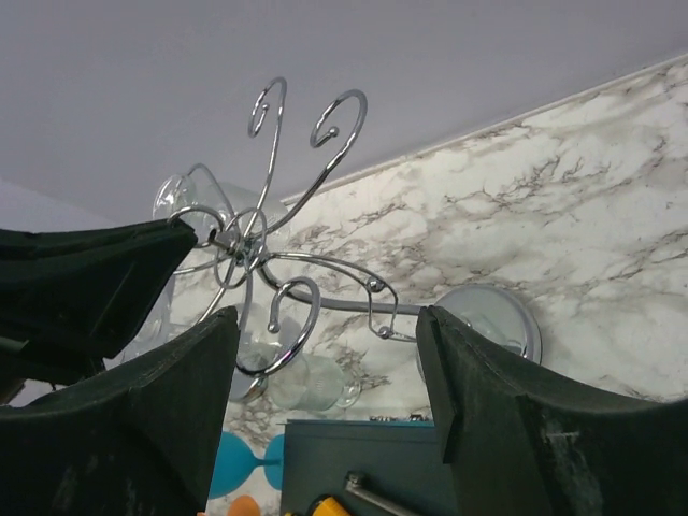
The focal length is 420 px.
**Depth reading at pixel (x=371, y=419)?**
About 0.516 meters.

**Is pixel (x=535, y=55) located more distant from the camera compared to pixel (x=294, y=96)? Return a boolean.**
False

**Determine whether pixel (x=280, y=142) is positioned at a distance of less than 0.3 meters from the camera. Return a boolean.**
False

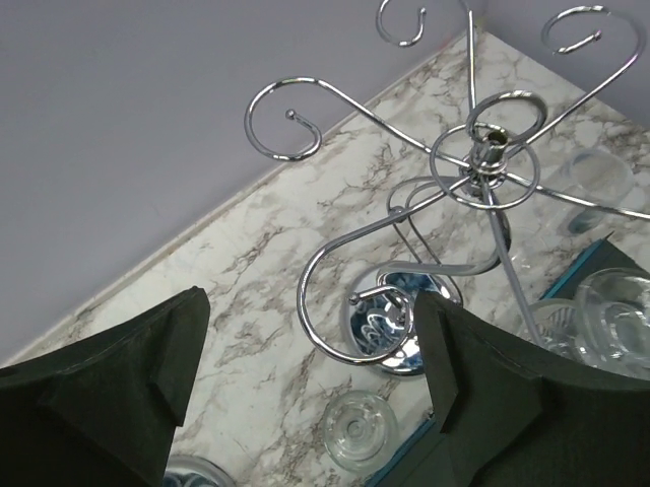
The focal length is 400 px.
**Depth reading at pixel (x=76, y=431)?**
About 0.072 meters.

**Is pixel (x=546, y=267) located more distant from the camera compared to pixel (x=132, y=384)? Return a boolean.**
True

**Determine whether pixel (x=102, y=249) is positioned at a distance of less than 0.8 meters from the camera. Return a boolean.**
True

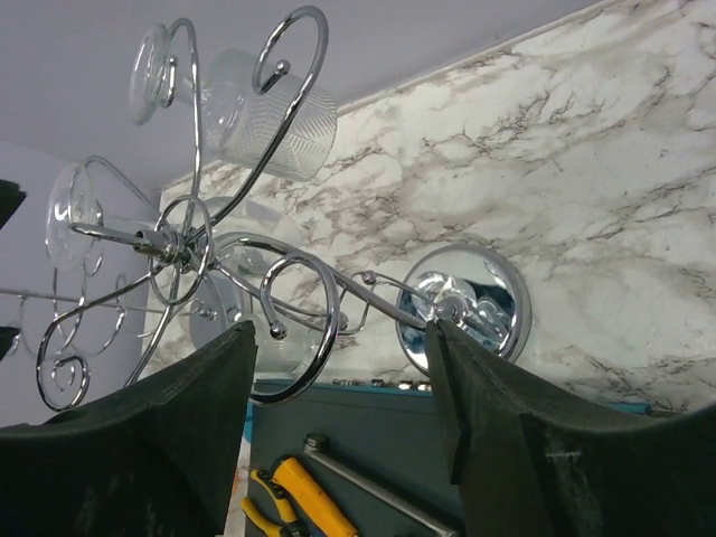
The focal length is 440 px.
**Depth reading at pixel (x=144, y=392)?**
About 0.087 meters.

**Is pixel (x=697, y=149) located more distant from the camera compared to pixel (x=311, y=224)? Return a boolean.**
False

**Determine whether pixel (x=21, y=297) is positioned at a distance of less than 0.3 meters from the camera. Return a boolean.**
False

